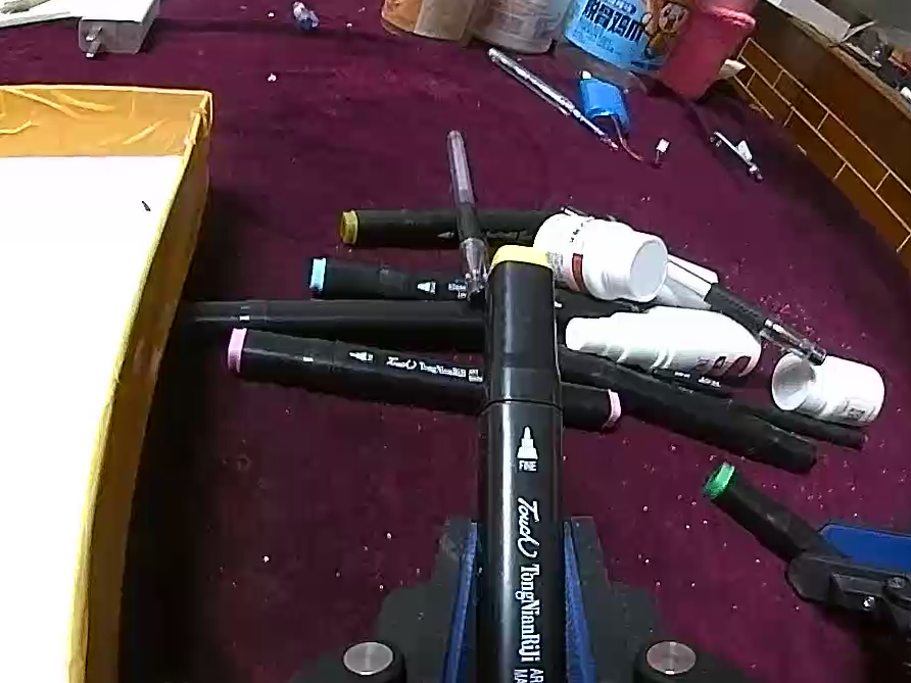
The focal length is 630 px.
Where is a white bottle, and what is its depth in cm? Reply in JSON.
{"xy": [658, 338], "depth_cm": 26.8}
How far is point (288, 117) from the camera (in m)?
0.32
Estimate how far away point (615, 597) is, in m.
0.10
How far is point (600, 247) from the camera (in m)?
0.27
